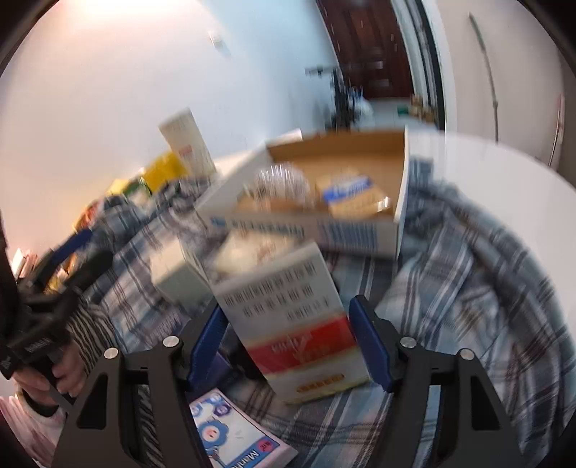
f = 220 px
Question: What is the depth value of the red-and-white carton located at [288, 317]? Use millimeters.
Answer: 98 mm

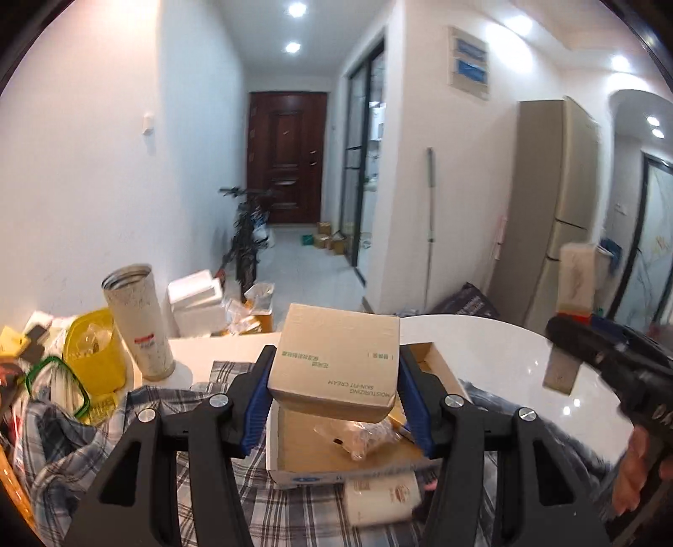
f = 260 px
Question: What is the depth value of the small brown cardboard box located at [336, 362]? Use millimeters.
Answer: 101 mm

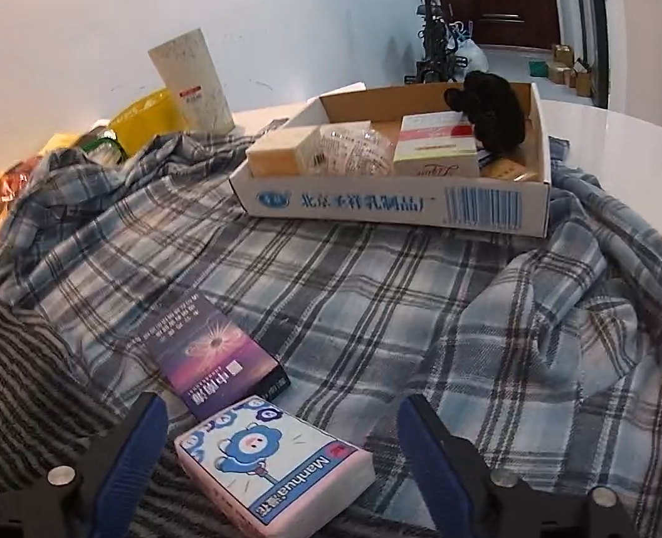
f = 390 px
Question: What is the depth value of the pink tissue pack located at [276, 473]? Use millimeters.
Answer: 124 mm

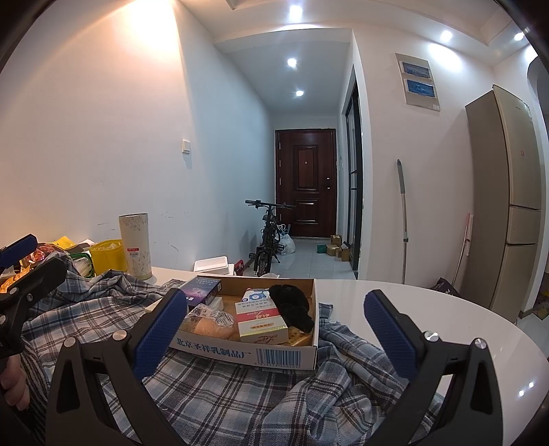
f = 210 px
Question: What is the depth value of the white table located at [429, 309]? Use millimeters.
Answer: 308 mm

